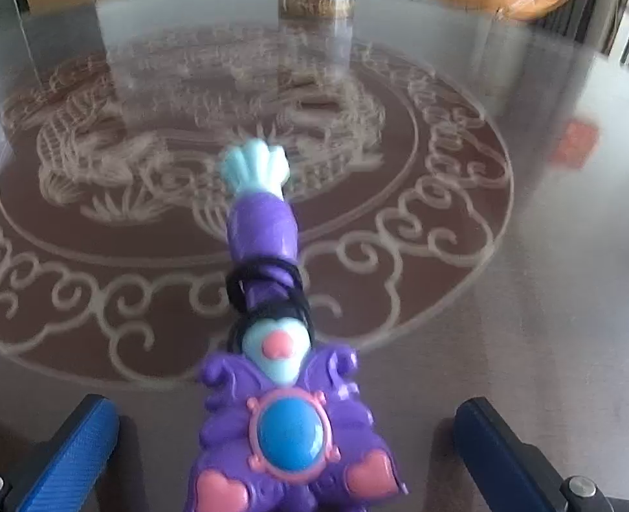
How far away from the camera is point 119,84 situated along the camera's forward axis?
0.242 meters

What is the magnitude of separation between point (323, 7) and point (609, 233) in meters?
0.328

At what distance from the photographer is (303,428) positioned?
0.288 ft

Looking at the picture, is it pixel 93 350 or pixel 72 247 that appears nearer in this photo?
pixel 93 350

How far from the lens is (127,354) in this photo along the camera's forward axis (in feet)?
0.389

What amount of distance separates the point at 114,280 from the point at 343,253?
0.088 meters

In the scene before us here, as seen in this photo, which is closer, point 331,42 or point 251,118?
point 251,118

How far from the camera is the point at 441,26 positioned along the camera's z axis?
36.5 centimetres

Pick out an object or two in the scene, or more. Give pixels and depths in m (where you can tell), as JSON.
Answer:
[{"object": "purple toy wand", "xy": [277, 398], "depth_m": 0.092}, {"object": "black hair tie", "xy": [271, 288]}]

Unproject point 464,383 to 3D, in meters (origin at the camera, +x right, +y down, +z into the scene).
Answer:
(0.050, 0.041, 0.121)

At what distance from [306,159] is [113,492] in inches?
6.31

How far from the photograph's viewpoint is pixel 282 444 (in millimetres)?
85

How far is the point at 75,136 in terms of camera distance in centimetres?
19.9

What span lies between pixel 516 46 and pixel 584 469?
424 mm

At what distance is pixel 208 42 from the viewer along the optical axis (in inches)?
11.45

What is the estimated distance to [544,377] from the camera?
4.83 inches

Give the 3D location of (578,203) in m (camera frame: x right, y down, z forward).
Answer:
(0.150, -0.032, 0.188)

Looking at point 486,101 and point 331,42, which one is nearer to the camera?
point 486,101
